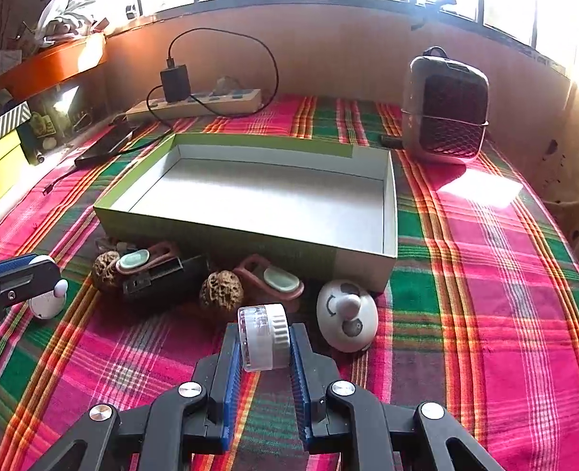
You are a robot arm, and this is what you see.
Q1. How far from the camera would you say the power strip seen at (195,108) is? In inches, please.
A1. 18.0 inches.

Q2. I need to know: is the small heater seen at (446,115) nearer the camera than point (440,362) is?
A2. Nope.

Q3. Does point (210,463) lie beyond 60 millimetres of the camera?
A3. Yep.

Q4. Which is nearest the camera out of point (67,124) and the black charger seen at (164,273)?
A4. The black charger seen at (164,273).

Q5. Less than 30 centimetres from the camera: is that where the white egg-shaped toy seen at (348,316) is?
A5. Yep.

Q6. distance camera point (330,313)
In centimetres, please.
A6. 15.8 centimetres.

